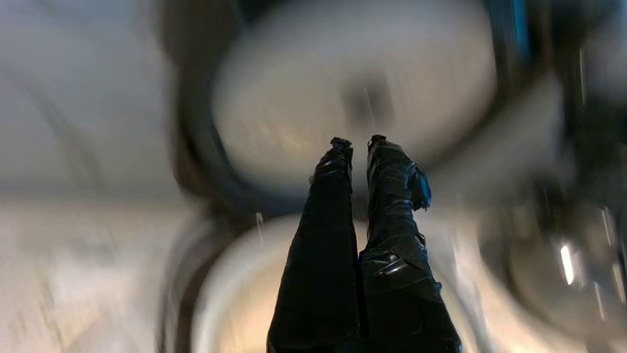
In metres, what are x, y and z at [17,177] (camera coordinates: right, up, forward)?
(-0.370, -0.001, 0.450)

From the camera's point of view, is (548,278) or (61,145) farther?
(548,278)

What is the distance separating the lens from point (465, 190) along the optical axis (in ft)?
2.259

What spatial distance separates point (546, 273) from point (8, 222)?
0.765 m

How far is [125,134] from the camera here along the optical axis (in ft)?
1.470

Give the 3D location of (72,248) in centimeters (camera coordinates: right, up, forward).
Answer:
(-31.6, -9.5, 46.9)

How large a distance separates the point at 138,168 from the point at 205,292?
25.8cm

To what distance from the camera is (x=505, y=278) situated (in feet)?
2.081

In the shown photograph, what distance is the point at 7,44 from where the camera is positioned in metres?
0.356

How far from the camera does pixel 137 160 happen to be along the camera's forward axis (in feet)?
1.566

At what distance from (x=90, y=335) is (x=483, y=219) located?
0.695 metres

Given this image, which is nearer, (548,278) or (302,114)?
(302,114)

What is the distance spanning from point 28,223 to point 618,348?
2.737 ft

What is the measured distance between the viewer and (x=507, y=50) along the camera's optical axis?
0.243m

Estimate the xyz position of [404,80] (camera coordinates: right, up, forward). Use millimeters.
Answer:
(64, 67, 257)

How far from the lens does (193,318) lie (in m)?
0.290

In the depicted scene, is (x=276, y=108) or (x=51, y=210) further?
(x=51, y=210)

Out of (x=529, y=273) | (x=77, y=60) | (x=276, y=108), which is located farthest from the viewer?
(x=529, y=273)

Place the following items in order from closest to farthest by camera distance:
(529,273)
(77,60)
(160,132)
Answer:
(77,60) < (160,132) < (529,273)

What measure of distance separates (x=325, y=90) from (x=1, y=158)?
42.0 centimetres

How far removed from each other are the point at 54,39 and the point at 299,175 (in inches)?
11.26

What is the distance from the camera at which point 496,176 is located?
68.1 cm

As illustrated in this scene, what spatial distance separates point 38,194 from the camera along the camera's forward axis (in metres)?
0.472
